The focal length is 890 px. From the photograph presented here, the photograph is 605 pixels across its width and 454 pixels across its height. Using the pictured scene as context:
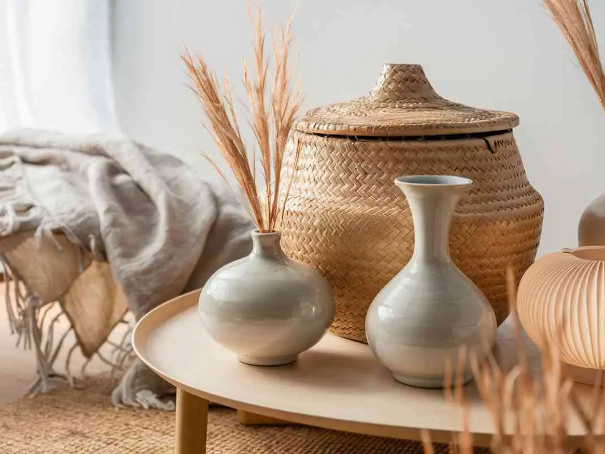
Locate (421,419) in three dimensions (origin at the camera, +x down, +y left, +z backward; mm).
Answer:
(204, -126, -941)

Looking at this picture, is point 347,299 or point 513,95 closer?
point 347,299

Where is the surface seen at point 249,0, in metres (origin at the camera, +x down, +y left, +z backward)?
(-0.66, 0.15, -2.58)

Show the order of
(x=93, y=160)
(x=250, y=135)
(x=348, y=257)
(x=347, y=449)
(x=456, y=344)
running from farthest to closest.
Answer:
(x=250, y=135) → (x=93, y=160) → (x=347, y=449) → (x=348, y=257) → (x=456, y=344)

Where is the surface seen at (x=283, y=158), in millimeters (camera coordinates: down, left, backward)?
(-97, 27, -1253)

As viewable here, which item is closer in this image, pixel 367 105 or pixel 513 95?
pixel 367 105

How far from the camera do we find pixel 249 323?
3.53 ft

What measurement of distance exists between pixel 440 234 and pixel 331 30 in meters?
1.53

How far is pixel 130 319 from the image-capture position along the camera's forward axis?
7.72ft

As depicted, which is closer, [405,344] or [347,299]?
[405,344]

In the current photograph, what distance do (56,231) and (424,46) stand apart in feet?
3.48

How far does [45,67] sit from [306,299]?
6.87ft

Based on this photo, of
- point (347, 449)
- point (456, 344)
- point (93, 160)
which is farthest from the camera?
point (93, 160)

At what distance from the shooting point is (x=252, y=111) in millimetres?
1097

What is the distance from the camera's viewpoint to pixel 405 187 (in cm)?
102

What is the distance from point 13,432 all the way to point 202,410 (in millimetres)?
605

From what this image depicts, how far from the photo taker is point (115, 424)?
166 cm

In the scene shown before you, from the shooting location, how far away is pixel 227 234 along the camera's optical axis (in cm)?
188

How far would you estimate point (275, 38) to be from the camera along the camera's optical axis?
1072 millimetres

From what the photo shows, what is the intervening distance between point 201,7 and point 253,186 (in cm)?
182

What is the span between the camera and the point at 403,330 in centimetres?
101

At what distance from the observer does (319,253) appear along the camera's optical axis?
3.98 ft

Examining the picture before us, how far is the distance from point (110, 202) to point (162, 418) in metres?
0.46
